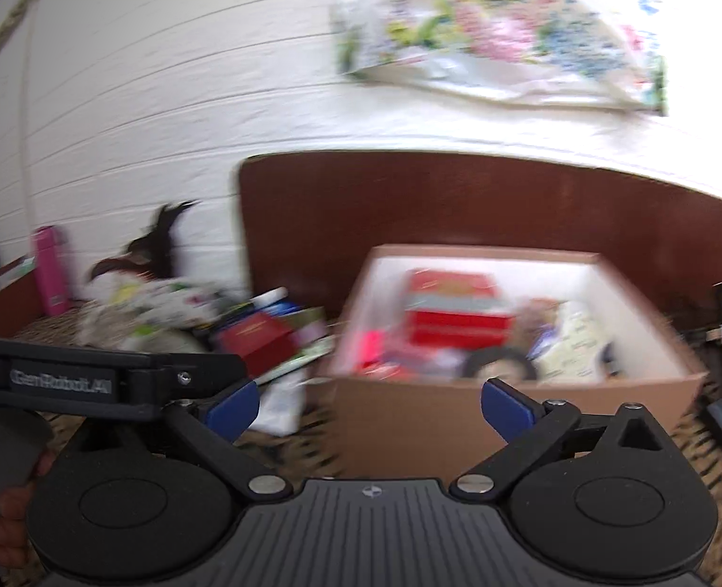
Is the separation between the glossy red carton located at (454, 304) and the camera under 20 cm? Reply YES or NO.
NO

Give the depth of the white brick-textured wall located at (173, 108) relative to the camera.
45.6 cm

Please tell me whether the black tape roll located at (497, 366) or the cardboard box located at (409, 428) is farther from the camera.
the black tape roll

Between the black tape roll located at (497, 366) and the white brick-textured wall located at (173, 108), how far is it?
58.3 cm

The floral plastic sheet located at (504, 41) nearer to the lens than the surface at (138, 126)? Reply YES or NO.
YES

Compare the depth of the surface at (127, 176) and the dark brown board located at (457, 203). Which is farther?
the surface at (127, 176)

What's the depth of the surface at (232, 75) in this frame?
42.6 cm

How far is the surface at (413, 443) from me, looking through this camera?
24.5 cm

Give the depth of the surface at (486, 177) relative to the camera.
41.0 cm

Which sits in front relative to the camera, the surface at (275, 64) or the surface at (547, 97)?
the surface at (547, 97)

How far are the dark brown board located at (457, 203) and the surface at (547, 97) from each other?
19.2 cm

